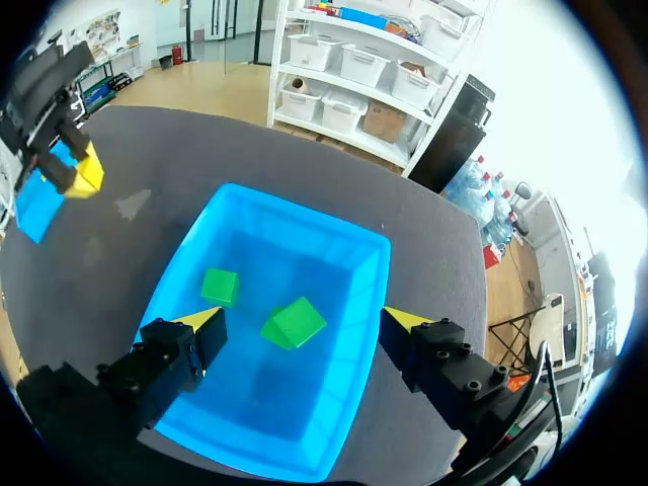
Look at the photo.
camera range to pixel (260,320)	19.8 centimetres
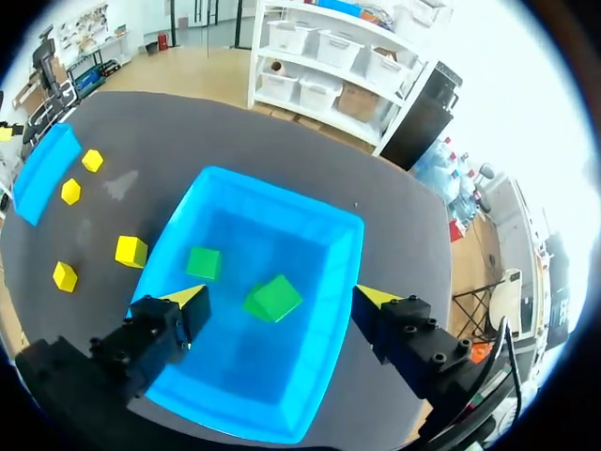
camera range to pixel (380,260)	24.9 centimetres
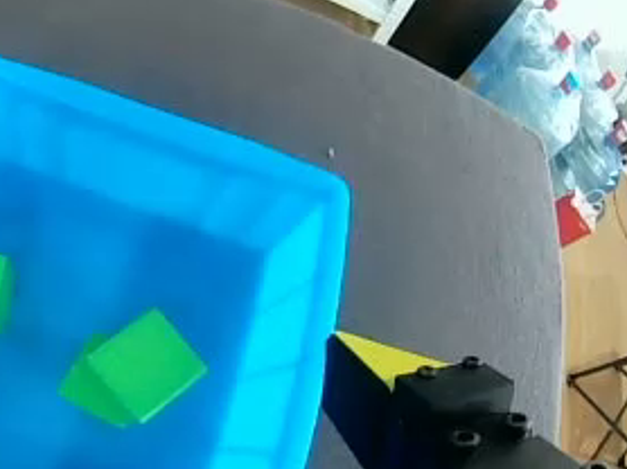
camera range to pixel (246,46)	30.8 centimetres
